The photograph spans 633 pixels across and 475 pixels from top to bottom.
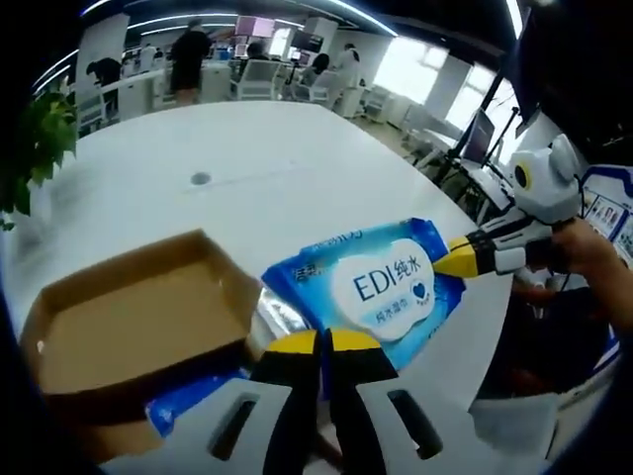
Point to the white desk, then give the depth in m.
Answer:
(296, 167), 0.450 m

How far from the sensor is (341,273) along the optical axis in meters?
0.141

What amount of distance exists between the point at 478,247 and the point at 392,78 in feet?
18.199

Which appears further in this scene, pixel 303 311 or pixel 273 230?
pixel 273 230

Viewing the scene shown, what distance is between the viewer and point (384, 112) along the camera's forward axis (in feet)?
13.110

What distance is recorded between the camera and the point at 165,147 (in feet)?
1.232

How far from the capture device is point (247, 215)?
0.317 meters

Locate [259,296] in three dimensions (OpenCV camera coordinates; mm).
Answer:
(-42, 40, 128)

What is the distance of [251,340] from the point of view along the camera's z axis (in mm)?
123

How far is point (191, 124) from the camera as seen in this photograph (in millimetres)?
484

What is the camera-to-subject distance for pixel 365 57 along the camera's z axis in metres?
3.598

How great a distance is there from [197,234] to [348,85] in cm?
356.6

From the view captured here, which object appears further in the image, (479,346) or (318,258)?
(479,346)

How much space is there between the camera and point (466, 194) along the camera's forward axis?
1694 millimetres

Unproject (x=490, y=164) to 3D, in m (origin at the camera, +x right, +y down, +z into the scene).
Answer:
(1.325, -0.567, 1.209)

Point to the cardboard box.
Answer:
(130,327)

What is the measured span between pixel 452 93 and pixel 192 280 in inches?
203.24

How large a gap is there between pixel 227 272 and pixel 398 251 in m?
0.144

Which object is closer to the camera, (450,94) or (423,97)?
(450,94)
